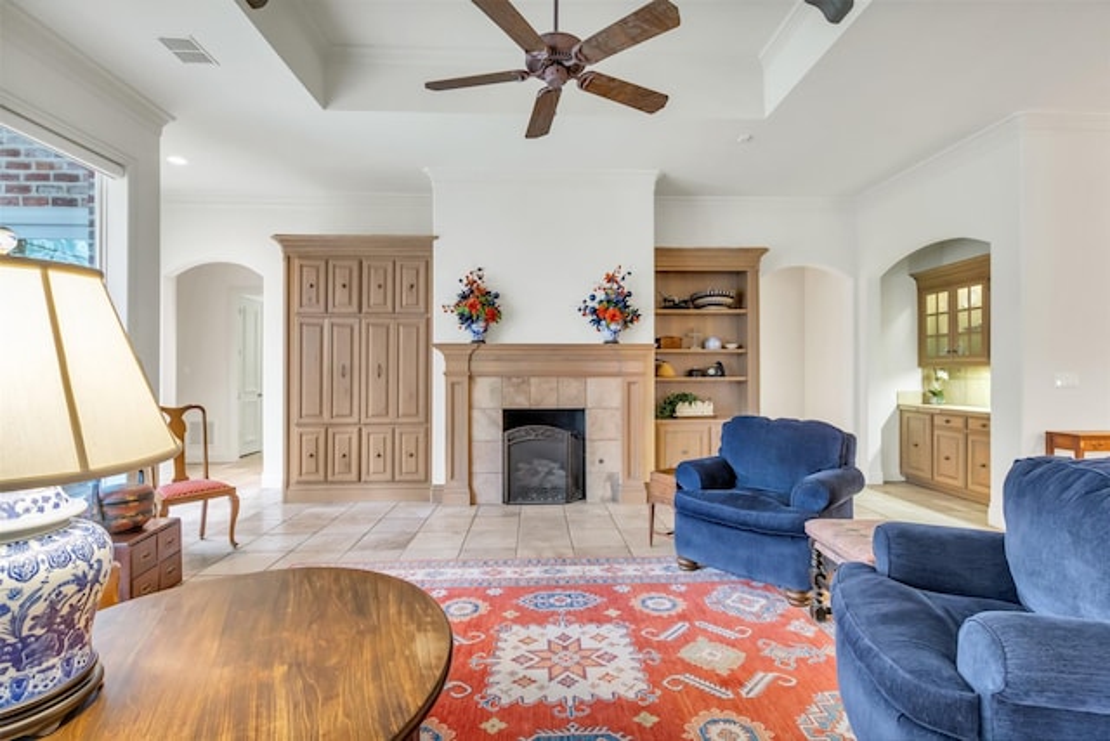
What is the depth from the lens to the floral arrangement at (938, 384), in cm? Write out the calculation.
Edges: (937, 368), (935, 404)
Real size parallel to the image plane ≈ 39.7 cm
Size in the image = √((937 − 935)² + (404 − 368)²) = 36 px
Focal length ≈ 520 px
Distance = focal length × real size ÷ size in the image = 520 × 39.7 ÷ 36 = 573.4 cm
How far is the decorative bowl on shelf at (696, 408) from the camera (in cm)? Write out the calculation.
Edges: (675, 408), (714, 408)
Real size parallel to the image plane ≈ 40.3 cm
Size in the image = 714 − 675 = 39 px
Distance = focal length × real size ÷ size in the image = 520 × 40.3 ÷ 39 = 537.3 cm
